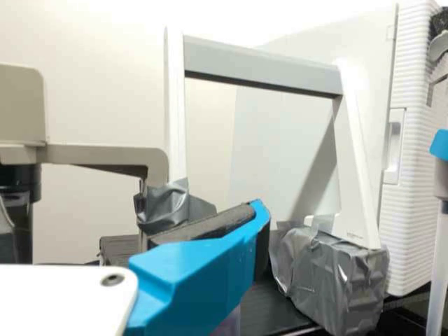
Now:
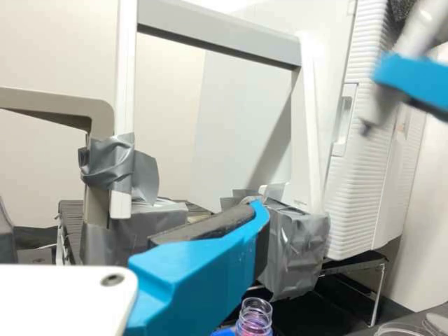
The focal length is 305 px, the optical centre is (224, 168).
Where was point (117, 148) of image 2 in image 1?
[173, 194]
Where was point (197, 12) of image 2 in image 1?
[239, 53]
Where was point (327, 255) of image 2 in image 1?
[388, 290]
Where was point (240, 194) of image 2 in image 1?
[284, 226]
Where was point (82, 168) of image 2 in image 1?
[138, 215]
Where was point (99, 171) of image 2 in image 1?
[157, 218]
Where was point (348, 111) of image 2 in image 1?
[397, 137]
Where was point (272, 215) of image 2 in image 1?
[327, 251]
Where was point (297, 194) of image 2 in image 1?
[350, 227]
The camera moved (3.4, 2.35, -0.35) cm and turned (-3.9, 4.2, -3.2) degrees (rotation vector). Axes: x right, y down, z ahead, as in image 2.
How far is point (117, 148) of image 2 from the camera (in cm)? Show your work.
Same point in image 1: (173, 194)
Lens distortion: small
Corrected for the turn = (173, 194) rotated by (3.9, -4.2, 3.2) degrees = (149, 170)
Parallax in x = 149 - 117 = 32 px
Pixels from centre = 149 - 224 = -75 px
Depth = (focal length × move right - pixels from centre × move ahead) / parallax = (305 × 3.4 - (-75) × (-0.35)) / 32 = (1037 - 26.25) / 32 = 1010.75 / 32 = 31.6 cm
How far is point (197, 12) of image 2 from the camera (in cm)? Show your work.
Same point in image 1: (239, 53)
Lens distortion: small
Corrected for the turn = (239, 53) rotated by (3.9, -4.2, 3.2) degrees = (224, 29)
Parallax in x = 224 - 197 = 27 px
Pixels from centre = 224 - 224 = 0 px
Depth = (focal length × move right - pixels from centre × move ahead) / parallax = (305 × 3.4 - 0 × (-0.35)) / 27 = (1037 - 0) / 27 = 1037 / 27 = 38.4 cm
